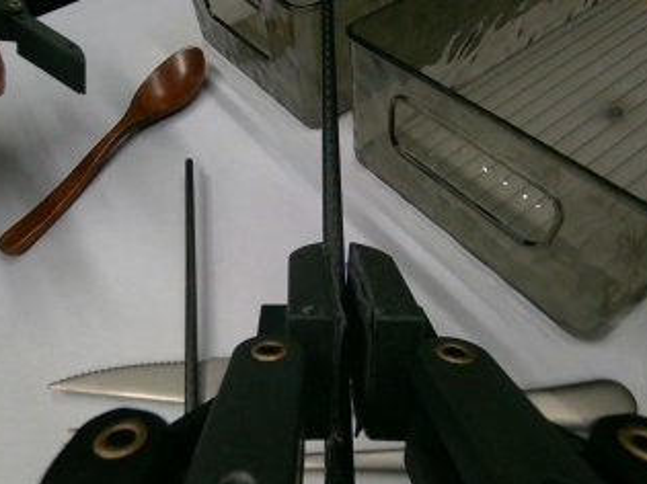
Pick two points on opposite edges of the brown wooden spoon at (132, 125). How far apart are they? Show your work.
Physical span ~ 17.9 cm
Endpoints: (4, 254), (203, 55)
Span in pixels = sqrt((203 - 4)**2 + (254 - 55)**2) = 281 px
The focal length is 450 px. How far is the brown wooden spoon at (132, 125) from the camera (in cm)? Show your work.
Distance = focal length * physical span / span in pixels = 450 * 17.9 / 281 = 28.7 cm
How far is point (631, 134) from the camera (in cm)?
23.6
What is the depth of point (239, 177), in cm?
26.0
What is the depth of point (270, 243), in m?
0.230
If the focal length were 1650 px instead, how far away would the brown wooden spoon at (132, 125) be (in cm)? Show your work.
Distance = focal length * physical span / span in pixels = 1650 * 17.9 / 281 = 105.1 cm
